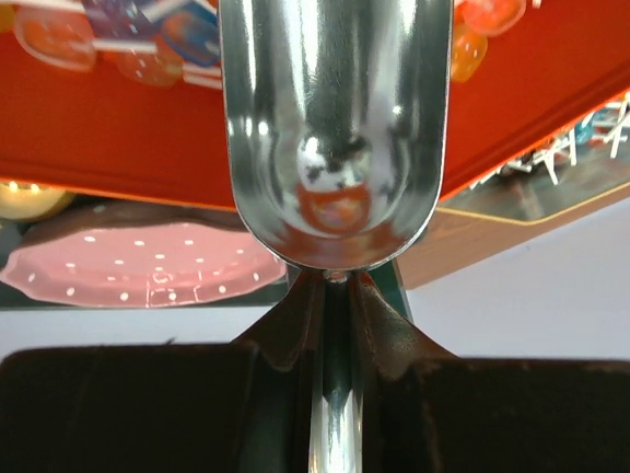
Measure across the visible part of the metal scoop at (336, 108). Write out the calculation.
True size ≈ 5.7 cm
Edges: (226, 108), (446, 108)
Apparent size = 446 − 226 = 220 px
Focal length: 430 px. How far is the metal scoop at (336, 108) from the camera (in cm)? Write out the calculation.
Distance = focal length × true size / apparent size = 430 × 5.7 / 220 = 11.1 cm
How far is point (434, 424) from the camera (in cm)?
3.1
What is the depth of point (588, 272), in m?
0.45
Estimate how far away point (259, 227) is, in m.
0.12
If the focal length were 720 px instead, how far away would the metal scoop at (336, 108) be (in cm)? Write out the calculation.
Distance = focal length × true size / apparent size = 720 × 5.7 / 220 = 18.7 cm
